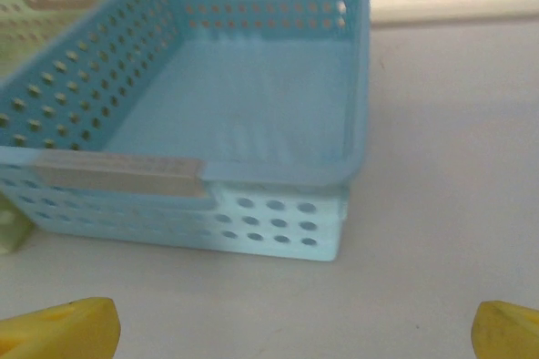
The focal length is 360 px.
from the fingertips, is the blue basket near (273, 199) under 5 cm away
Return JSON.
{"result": false}

